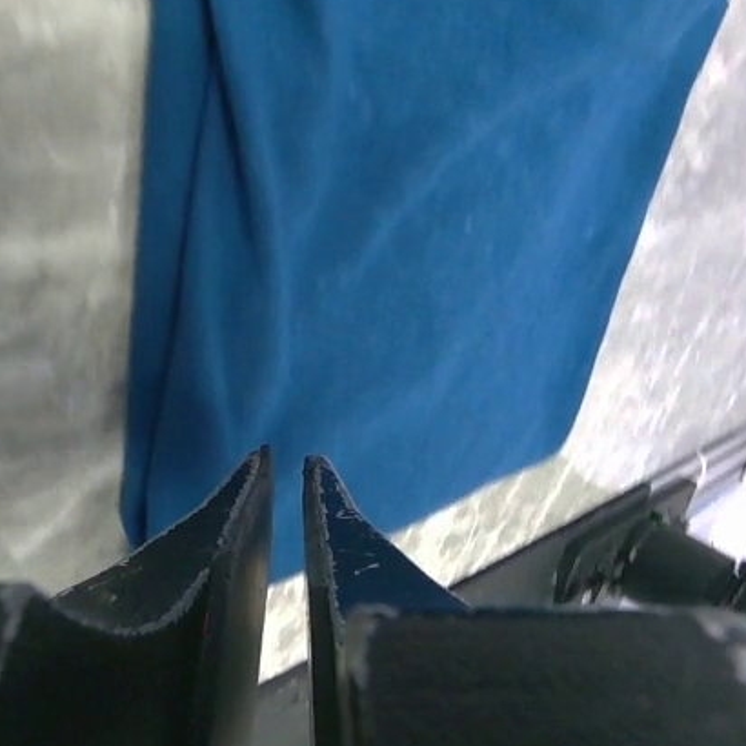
The camera is separated from the blue cloth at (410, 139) by 18.1 cm.
Lining my fingers up with the blue cloth takes a sideways move of 2.9 cm to the right.
